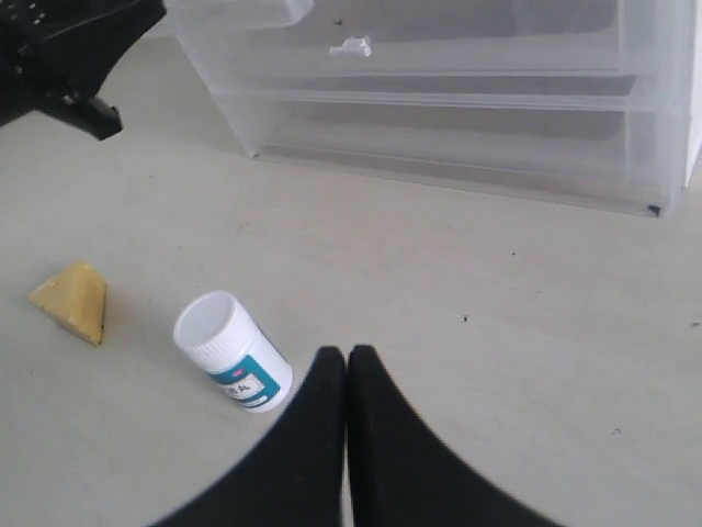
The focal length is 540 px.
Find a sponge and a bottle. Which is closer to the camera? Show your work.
Sponge: at (72, 299), depth ≈ 40.7 cm
Bottle: at (233, 351), depth ≈ 26.0 cm
Compare the depths: 26.0 < 40.7
Closer to the camera: bottle
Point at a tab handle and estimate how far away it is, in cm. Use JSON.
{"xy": [351, 47], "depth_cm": 34.5}
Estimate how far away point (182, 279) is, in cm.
42.8
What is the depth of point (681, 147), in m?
0.281
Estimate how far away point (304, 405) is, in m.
0.089
